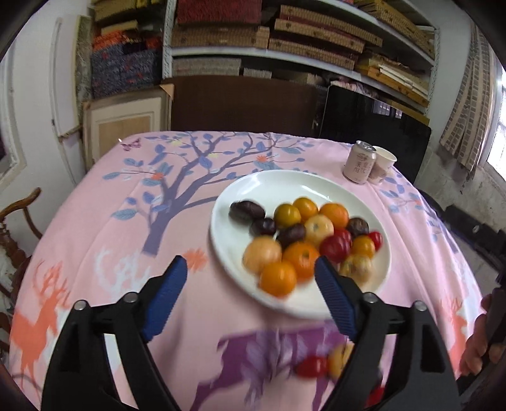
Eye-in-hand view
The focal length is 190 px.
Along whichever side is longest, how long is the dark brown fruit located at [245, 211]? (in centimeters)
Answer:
4.6
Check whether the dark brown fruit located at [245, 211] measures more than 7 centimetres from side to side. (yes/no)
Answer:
No.
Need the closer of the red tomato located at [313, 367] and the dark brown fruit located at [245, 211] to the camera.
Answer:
red tomato
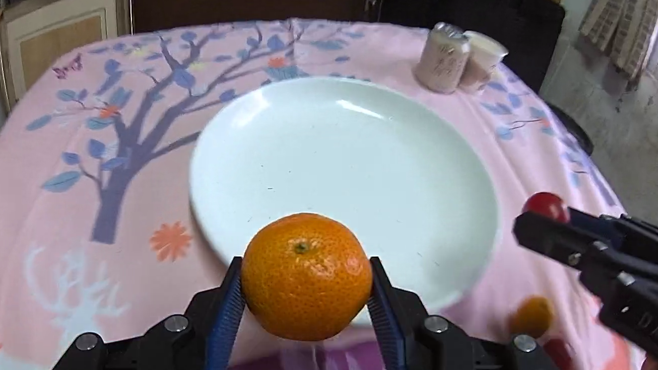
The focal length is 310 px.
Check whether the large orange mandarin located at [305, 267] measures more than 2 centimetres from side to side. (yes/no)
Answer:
Yes.
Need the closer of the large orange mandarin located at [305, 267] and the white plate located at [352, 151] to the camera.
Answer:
large orange mandarin
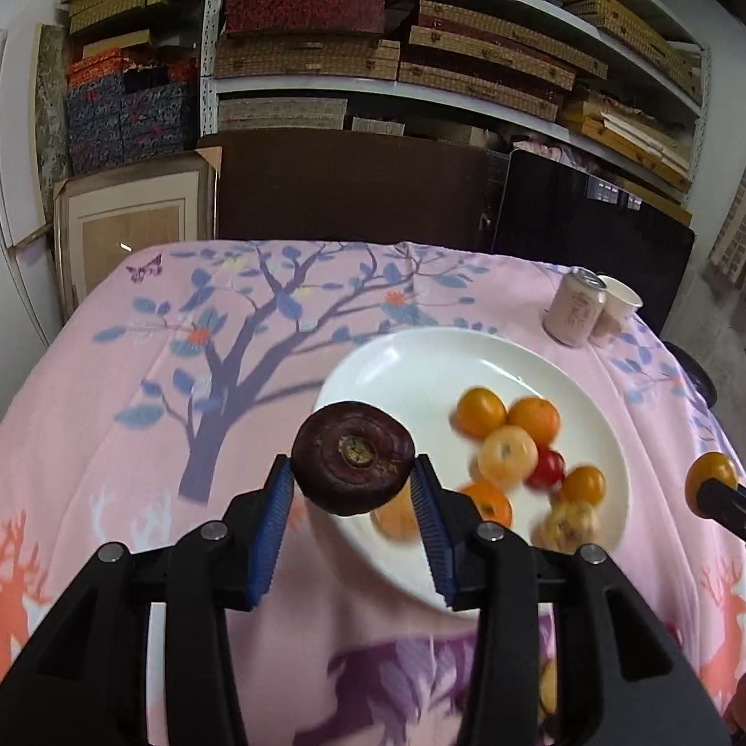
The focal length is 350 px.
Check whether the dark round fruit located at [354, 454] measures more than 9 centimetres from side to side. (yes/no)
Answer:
No.
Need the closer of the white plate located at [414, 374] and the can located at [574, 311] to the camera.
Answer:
white plate
